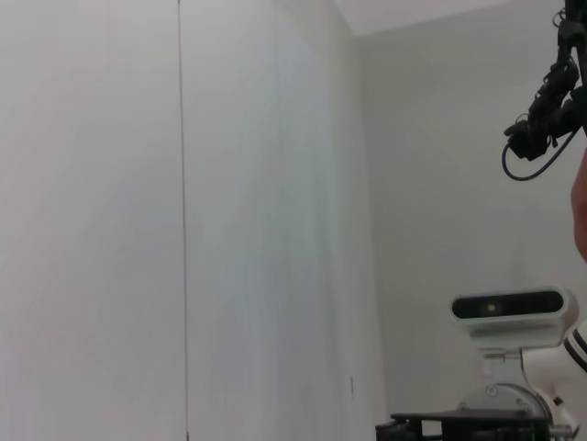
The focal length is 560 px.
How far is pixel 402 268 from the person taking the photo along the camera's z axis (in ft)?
5.857

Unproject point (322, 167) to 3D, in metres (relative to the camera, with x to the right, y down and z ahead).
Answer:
(0.089, -0.142, 1.414)

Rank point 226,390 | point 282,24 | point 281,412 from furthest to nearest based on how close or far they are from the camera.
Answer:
point 282,24 > point 281,412 > point 226,390

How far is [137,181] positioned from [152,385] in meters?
0.246

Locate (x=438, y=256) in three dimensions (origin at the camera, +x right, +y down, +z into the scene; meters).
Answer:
(0.474, 0.104, 1.755)

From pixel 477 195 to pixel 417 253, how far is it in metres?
0.256

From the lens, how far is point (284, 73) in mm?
1235

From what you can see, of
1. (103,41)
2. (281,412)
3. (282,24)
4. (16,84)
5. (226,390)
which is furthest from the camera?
(282,24)

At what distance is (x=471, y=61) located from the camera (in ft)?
6.034

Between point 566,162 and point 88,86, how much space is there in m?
1.494

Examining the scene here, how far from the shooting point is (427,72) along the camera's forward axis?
1881 millimetres

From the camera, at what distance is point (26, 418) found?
497 millimetres

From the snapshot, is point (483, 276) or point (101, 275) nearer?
point (101, 275)

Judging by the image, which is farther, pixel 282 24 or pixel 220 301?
pixel 282 24

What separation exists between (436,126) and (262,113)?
926mm

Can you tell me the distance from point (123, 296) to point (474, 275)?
1315 millimetres

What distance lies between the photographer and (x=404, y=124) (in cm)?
187.3

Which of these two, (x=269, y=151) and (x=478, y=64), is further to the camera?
(x=478, y=64)

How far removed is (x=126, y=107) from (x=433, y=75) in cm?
141.1

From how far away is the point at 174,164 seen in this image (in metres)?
0.771

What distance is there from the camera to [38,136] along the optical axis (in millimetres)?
550

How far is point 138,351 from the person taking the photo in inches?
25.65

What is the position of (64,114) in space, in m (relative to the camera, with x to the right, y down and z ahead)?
(-0.232, -0.114, 0.588)
